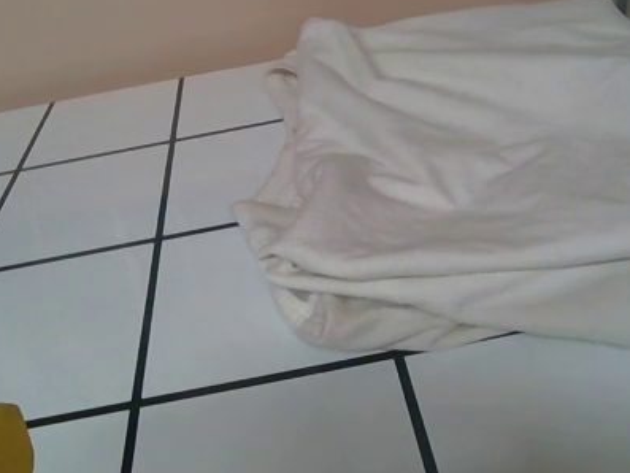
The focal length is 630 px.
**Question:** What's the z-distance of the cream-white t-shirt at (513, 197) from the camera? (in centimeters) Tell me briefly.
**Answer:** The range from the camera to the cream-white t-shirt at (513, 197) is 26.8 centimeters.

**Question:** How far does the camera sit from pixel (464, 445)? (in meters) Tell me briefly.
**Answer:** From the viewpoint of this photo, pixel (464, 445) is 0.204 meters away.

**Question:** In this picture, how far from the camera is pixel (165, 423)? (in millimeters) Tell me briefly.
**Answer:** Pixel (165, 423) lies at roughly 229 millimeters from the camera.

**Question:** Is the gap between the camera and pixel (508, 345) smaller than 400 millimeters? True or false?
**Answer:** true

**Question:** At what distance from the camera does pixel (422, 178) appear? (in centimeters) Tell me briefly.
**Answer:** Pixel (422, 178) is at a depth of 28.8 centimeters.

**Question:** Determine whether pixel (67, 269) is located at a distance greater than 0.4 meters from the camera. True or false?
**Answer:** false

